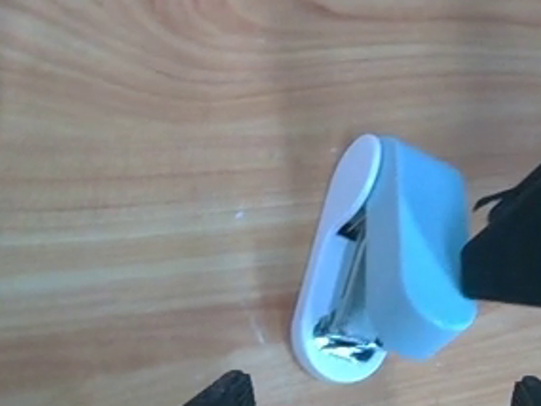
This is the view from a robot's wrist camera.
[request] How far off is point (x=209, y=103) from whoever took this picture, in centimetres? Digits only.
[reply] 22.9
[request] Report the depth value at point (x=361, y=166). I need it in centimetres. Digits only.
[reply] 22.1
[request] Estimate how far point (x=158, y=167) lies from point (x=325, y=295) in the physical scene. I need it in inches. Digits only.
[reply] 2.1
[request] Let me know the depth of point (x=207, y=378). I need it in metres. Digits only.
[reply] 0.213
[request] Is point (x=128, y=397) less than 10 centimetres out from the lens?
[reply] no
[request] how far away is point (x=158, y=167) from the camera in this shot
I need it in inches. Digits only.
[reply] 8.6
